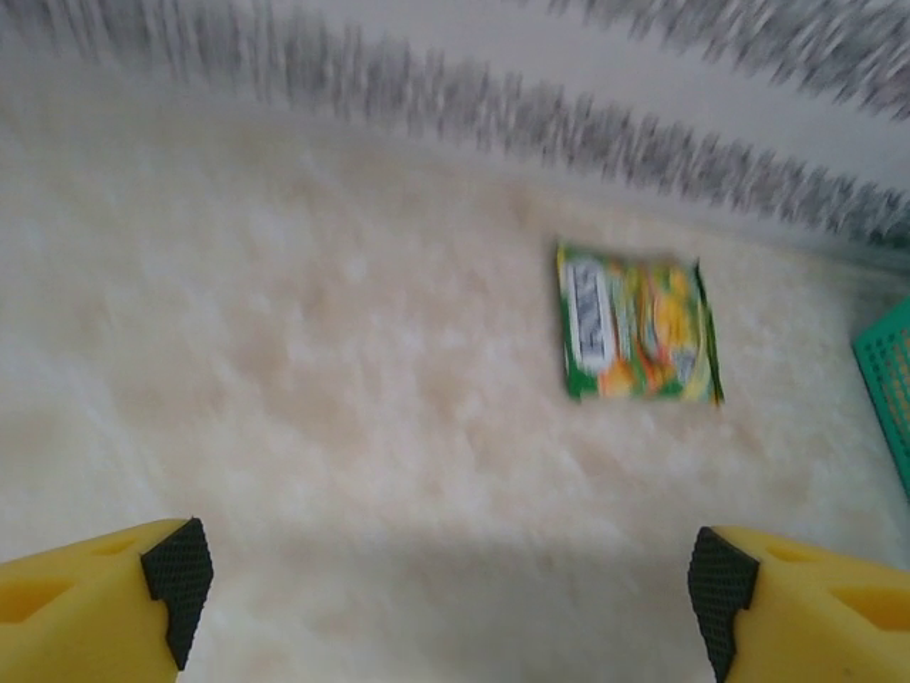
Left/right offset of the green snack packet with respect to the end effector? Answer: 15 cm right
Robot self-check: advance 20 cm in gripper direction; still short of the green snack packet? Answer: Yes
